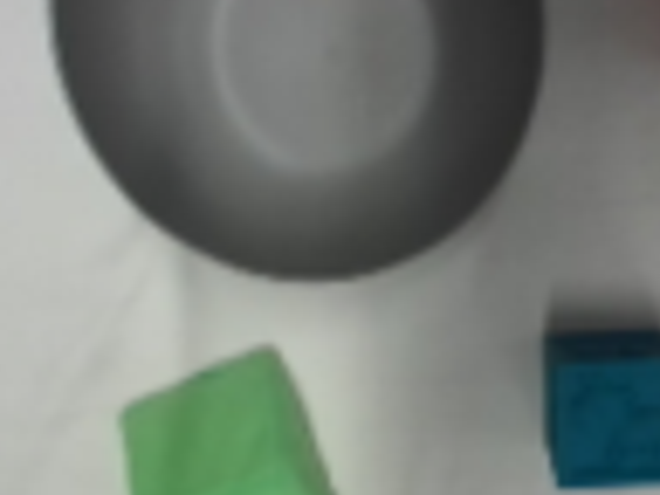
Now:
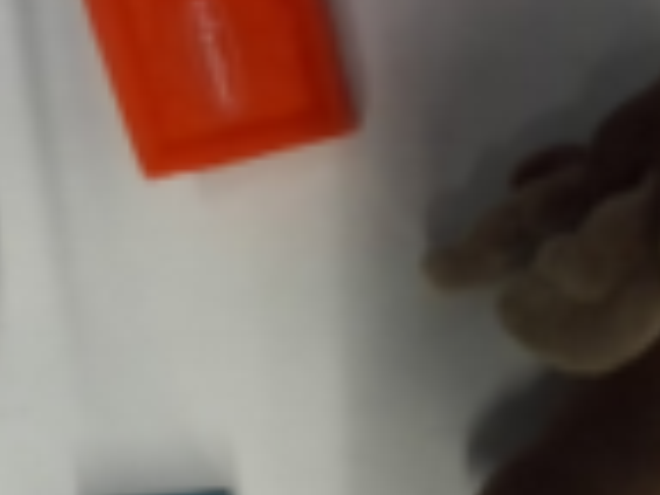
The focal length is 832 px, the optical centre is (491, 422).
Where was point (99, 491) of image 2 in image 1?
[562, 319]
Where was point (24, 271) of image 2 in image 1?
[546, 140]
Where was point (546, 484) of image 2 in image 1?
out of view
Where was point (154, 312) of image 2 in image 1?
[636, 178]
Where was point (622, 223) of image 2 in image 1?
out of view
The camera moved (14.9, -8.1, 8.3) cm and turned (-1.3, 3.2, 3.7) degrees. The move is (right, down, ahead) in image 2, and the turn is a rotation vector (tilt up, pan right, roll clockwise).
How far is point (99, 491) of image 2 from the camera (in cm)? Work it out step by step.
Same point in image 1: (562, 319)
Lens distortion: small
Without the rotation = (562, 319) rotated by (1.3, -3.2, -3.7) degrees = (508, 297)
Parallax in x = 508 - 99 = 409 px
Pixels from centre = 508 - 491 = 17 px
Depth = (focal length · move right - pixels from centre · move ahead) / parallax = (832 · 14.9 - 17 · 8.3) / 409 = (12396.8 - 141.1) / 409 = 12255.7 / 409 = 30.0 cm
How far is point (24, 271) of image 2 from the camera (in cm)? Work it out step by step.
Same point in image 1: (546, 140)
Lens distortion: small
Without the rotation = (546, 140) rotated by (1.3, -3.2, -3.7) degrees = (481, 118)
Parallax in x = 481 - 24 = 457 px
Pixels from centre = 481 - 491 = -10 px
Depth = (focal length · move right - pixels from centre · move ahead) / parallax = (832 · 14.9 - (-10) · 8.3) / 457 = (12396.8 - (-83)) / 457 = 12479.8 / 457 = 27.3 cm
